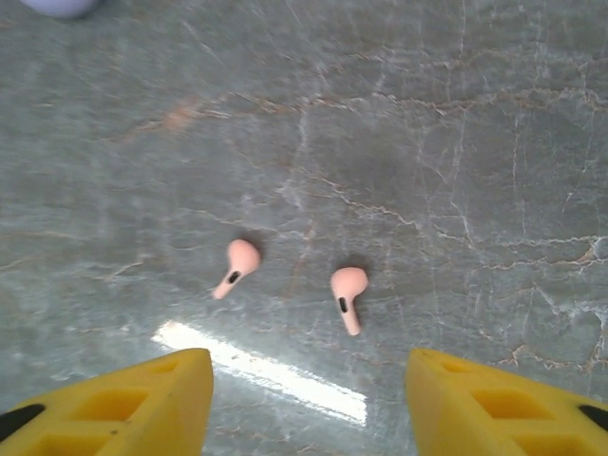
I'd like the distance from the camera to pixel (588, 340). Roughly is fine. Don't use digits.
one hundred sixty-two millimetres
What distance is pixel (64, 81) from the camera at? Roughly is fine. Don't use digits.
one hundred eighty-six millimetres
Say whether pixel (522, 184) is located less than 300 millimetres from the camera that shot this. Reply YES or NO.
YES
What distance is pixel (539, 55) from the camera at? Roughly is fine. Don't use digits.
one hundred fifty-three millimetres
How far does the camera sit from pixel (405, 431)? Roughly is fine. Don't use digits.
one hundred eighty millimetres
